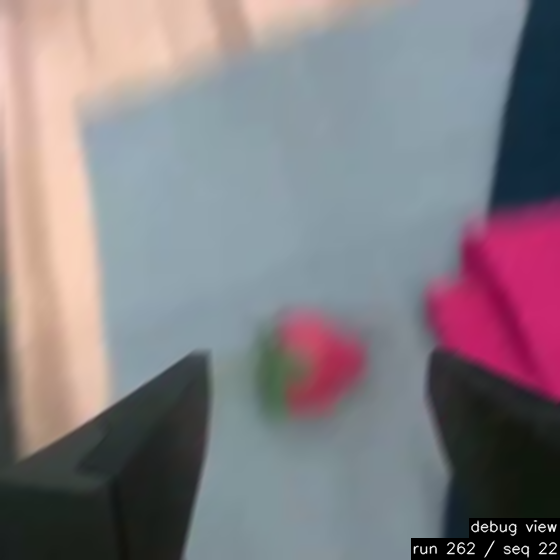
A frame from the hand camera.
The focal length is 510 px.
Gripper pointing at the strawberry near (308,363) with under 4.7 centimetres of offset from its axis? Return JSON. {"value": true}
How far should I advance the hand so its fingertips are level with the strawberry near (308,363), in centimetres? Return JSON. {"value_cm": 6.2}
